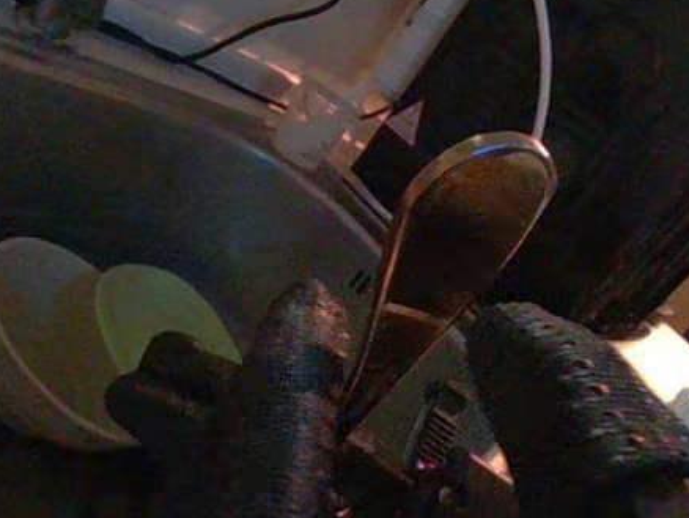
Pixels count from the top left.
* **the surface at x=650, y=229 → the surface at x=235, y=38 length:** 0.401 metres
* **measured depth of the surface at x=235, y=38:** 0.601 metres
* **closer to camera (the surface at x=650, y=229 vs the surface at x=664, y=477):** the surface at x=664, y=477
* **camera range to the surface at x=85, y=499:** 0.378 metres
